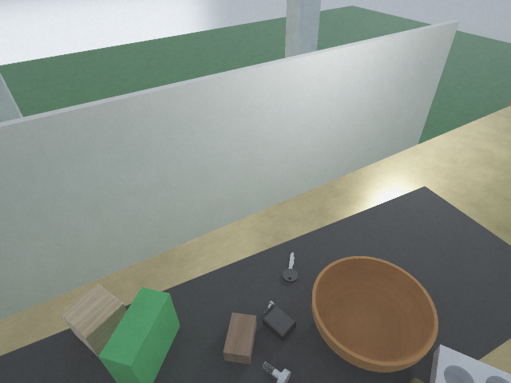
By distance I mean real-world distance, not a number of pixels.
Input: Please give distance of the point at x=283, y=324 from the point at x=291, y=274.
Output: 8.0 cm.
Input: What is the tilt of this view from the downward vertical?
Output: 50°.
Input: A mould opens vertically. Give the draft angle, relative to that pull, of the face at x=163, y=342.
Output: 0°.
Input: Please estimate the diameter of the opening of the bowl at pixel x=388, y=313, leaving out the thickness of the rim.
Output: 12.6 cm.
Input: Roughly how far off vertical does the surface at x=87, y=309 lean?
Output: 90°.
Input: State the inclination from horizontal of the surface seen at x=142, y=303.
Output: 0°.
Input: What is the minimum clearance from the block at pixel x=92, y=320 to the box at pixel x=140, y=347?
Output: 2.1 cm.
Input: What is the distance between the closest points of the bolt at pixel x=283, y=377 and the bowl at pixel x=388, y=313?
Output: 4.8 cm.
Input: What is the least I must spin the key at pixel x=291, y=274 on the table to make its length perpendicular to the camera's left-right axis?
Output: 2°.
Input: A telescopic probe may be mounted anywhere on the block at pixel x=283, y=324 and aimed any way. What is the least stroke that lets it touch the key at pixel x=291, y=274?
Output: 4.6 cm.
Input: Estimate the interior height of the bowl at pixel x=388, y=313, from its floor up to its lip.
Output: 4.5 cm.
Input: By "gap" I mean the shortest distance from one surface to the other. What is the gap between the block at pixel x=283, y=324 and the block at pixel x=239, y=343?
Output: 0.7 cm.
